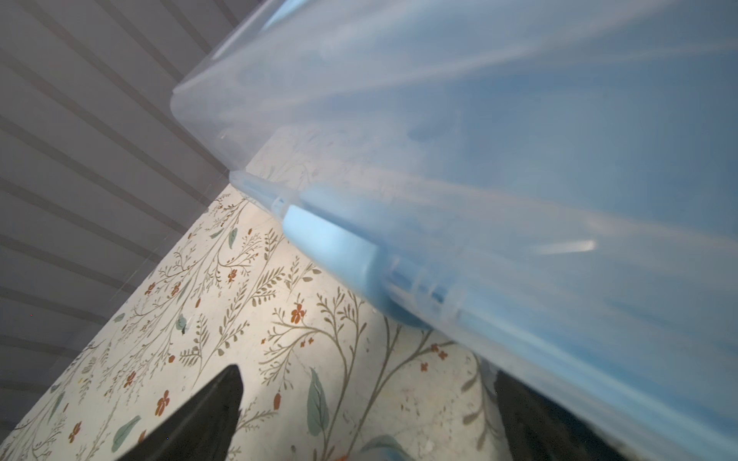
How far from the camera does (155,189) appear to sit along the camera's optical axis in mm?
392

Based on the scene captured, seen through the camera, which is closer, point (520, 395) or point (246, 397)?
point (520, 395)

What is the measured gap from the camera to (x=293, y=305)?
0.195 meters

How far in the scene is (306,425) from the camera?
0.142 m

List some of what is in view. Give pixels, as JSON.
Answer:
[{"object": "latch", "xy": [331, 247]}]

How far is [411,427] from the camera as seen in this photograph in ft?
0.382

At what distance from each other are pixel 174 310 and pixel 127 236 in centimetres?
19.6

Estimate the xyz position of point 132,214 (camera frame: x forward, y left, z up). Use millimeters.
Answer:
(385, 353, 22)

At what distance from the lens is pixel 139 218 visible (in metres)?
0.392

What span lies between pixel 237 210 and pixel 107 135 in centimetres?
20.0

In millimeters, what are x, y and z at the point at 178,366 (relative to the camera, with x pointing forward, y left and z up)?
(228, 168, -112)

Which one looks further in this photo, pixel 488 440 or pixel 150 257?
pixel 150 257

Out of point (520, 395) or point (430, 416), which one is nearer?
point (520, 395)

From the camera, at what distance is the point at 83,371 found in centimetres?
32.1

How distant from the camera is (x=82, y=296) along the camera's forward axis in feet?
1.241

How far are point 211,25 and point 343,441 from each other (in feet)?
1.628

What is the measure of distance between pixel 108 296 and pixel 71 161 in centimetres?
19.1

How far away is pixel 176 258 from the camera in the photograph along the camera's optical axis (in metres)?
0.359
